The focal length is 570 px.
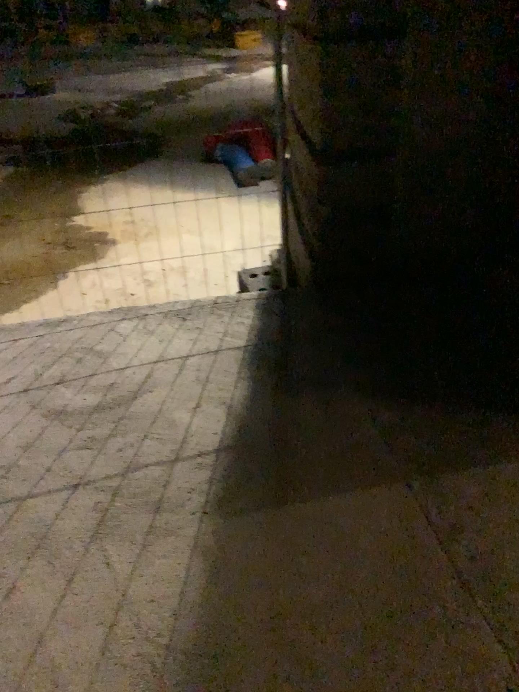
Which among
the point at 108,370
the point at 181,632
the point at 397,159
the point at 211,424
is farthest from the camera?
the point at 397,159

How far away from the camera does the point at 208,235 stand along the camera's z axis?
14.5 ft

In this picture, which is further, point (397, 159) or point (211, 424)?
point (397, 159)

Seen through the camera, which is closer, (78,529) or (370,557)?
(370,557)

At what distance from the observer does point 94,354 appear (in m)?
2.53

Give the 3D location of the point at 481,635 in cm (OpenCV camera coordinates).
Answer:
(51, 68, 132)

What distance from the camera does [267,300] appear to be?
2834 mm

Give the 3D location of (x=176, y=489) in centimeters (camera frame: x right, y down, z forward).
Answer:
(-26, 47, 181)

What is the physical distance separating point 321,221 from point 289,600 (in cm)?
199

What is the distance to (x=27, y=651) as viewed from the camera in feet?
4.59

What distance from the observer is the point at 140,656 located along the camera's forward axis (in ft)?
4.46

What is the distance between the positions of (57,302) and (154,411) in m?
1.81

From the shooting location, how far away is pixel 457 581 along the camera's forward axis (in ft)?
4.71

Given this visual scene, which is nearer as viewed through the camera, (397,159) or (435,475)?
(435,475)

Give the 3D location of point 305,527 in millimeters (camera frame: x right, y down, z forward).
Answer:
(134, 536, 1633)

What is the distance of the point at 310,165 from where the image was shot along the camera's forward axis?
2.92 meters

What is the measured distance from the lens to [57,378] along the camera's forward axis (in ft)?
7.88

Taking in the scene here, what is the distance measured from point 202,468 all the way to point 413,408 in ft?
2.52

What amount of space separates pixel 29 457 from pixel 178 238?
2680 mm

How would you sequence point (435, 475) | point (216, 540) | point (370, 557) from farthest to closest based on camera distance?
point (435, 475) → point (216, 540) → point (370, 557)

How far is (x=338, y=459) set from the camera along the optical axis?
1.85 m

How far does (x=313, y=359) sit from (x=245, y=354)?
0.96 feet

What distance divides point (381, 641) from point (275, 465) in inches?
25.2
